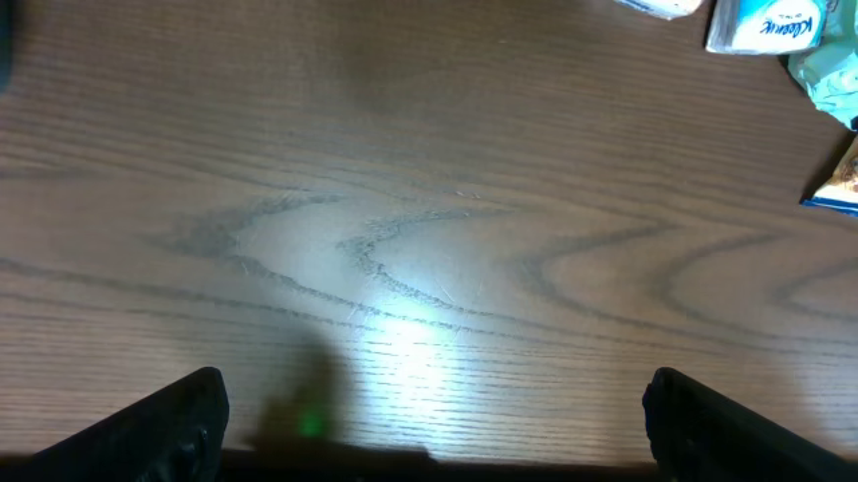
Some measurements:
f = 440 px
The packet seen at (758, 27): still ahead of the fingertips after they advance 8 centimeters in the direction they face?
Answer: Yes
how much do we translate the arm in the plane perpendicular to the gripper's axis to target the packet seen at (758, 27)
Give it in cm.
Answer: Right 17.5 centimeters / up 7.4 centimeters
